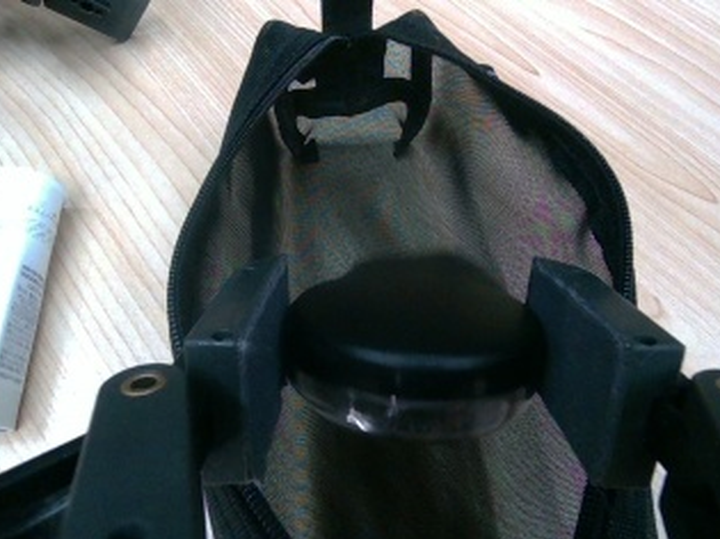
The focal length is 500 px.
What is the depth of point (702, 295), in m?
0.187
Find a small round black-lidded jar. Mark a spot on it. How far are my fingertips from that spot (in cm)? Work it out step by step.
Where the fingertips would meet: pixel (397, 302), depth ~ 11.2 cm
Small round black-lidded jar: pixel (412, 336), depth ~ 9.0 cm
Ahead = object depth - fingertip depth = 9.0 - 11.2 = -2.2 cm
Right of the fingertips ~ 0.1 cm
Down from the fingertips ~ 0.5 cm
Total distance = sqrt(ahead**2 + right**2 + down**2) = sqrt((-2.2)**2 + 0.1**2 + 0.5**2) = 2.3 cm
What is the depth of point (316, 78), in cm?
18.2
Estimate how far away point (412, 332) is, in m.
0.092
